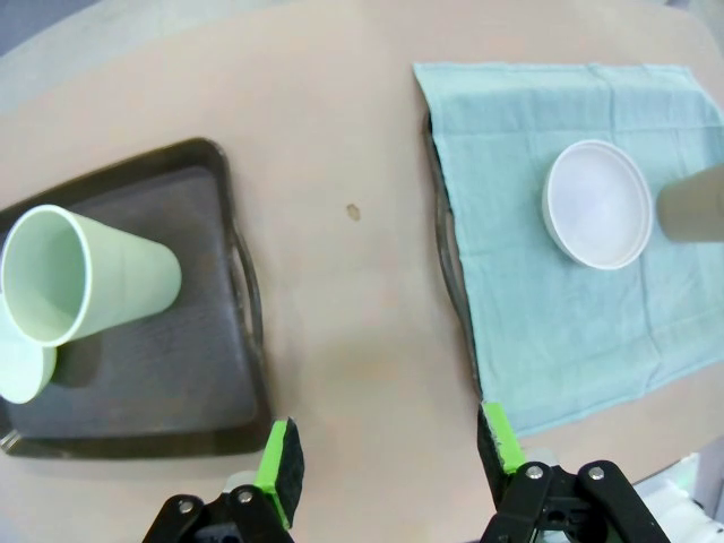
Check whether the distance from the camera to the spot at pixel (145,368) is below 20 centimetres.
nope
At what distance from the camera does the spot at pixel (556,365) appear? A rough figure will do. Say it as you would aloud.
thirty-two centimetres
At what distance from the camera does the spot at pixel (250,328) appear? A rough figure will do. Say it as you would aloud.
thirty-five centimetres
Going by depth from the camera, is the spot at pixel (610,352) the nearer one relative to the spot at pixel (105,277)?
nope
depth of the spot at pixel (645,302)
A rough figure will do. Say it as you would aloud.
thirty-two centimetres
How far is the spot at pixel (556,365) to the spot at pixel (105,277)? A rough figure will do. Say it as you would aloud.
thirty-four centimetres
